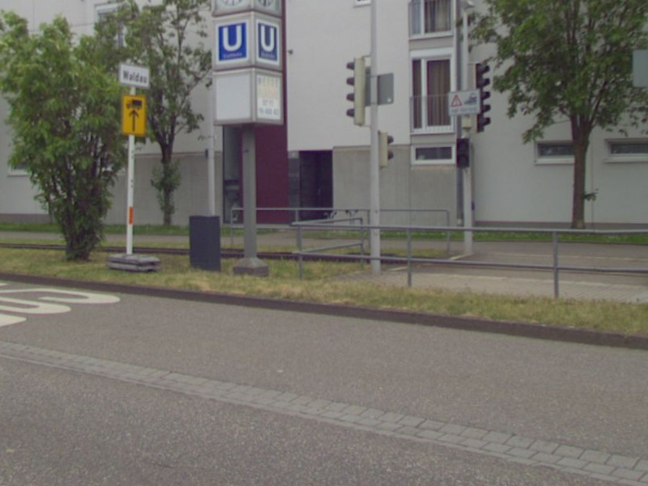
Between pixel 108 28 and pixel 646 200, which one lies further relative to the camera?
pixel 108 28

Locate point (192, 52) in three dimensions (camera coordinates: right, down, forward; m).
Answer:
(-4.42, -6.19, 28.13)

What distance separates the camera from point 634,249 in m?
19.2

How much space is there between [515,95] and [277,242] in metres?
7.91

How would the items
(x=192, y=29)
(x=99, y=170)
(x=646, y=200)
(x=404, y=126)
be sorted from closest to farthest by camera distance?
1. (x=99, y=170)
2. (x=646, y=200)
3. (x=404, y=126)
4. (x=192, y=29)

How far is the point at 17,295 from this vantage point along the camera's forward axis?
1169 cm

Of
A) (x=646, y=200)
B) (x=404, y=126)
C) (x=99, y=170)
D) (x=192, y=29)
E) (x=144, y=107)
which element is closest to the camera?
(x=144, y=107)

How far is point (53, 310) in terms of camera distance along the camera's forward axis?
10.4 metres

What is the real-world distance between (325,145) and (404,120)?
259 cm

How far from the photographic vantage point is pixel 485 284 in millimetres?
12936

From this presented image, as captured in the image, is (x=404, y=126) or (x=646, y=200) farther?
(x=404, y=126)

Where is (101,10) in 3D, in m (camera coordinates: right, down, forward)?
(-8.05, -8.17, 29.91)

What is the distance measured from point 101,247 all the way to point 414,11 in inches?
563

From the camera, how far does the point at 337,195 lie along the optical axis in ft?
105

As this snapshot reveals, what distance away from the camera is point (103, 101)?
44.7 ft

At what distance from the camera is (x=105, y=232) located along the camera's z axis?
14346mm

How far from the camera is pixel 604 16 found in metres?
19.7

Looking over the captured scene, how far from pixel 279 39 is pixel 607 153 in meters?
13.8

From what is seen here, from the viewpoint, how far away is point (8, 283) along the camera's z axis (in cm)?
1294

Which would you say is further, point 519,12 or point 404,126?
point 404,126

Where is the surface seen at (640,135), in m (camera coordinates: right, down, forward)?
(8.14, -2.76, 23.43)

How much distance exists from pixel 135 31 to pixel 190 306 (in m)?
15.5

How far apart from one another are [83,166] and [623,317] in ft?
26.5
